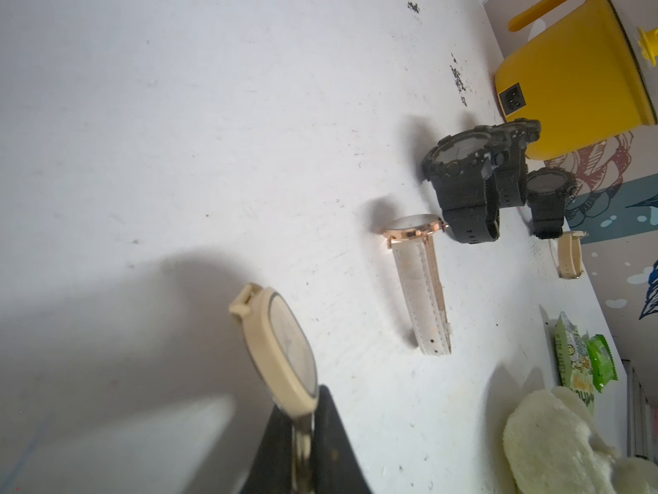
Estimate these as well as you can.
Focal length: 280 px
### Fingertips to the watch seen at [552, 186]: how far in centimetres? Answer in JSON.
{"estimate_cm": 37.3}

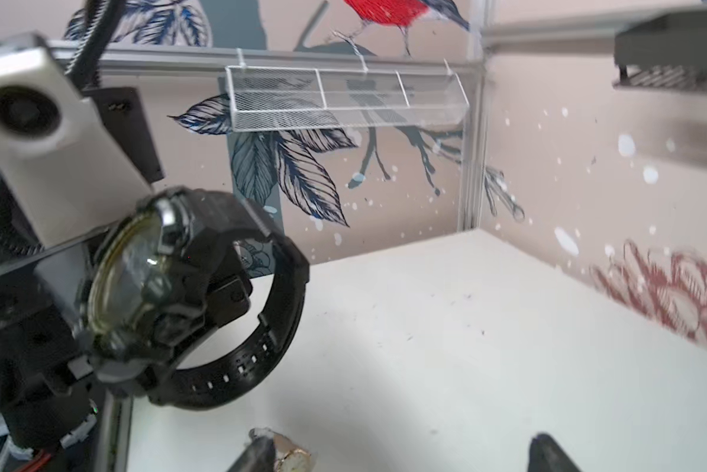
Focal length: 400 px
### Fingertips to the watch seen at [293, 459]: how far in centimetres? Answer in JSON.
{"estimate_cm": 35.5}

